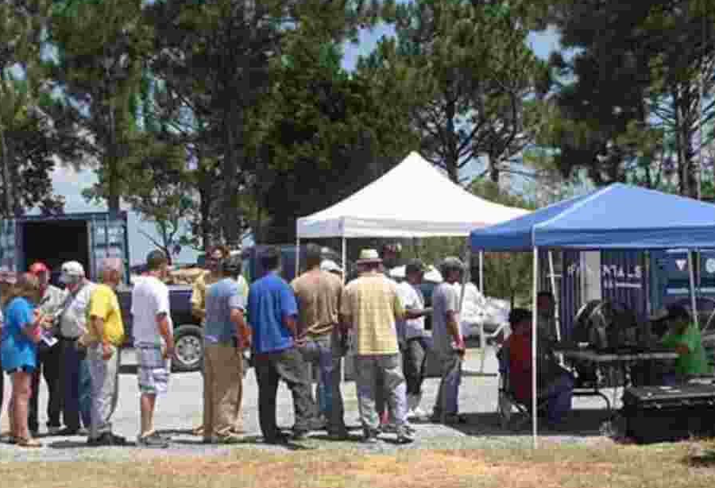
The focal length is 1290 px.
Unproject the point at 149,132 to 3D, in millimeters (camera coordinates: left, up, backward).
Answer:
(5714, 3070, -35381)

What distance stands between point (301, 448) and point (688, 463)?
304 cm

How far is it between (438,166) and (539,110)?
4.48 meters

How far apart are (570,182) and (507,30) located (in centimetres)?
1050

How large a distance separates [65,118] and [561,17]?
15.6 metres

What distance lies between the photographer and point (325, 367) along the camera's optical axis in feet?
35.5

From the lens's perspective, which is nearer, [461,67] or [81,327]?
[81,327]

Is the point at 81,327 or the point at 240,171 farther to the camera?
the point at 240,171

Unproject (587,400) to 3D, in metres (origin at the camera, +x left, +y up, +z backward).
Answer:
(-2.43, -1.66, -13.63)

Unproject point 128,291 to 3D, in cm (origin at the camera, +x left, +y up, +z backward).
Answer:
(322, -66, -1806)

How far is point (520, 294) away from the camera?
2717 cm

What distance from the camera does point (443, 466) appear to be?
31.1ft

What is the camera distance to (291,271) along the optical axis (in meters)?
19.4

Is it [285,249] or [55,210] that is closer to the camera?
[285,249]

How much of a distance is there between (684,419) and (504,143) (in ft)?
95.1

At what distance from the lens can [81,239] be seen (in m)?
23.3

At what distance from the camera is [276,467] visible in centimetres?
949

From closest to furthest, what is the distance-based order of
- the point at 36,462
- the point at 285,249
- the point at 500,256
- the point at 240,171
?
the point at 36,462 < the point at 285,249 < the point at 500,256 < the point at 240,171

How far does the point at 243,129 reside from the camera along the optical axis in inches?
1387

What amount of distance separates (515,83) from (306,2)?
7.17m

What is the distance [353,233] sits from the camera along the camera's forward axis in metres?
16.3

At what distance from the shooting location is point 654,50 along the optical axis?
23.1 m

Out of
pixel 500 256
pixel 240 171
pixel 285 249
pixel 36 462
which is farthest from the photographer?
pixel 240 171
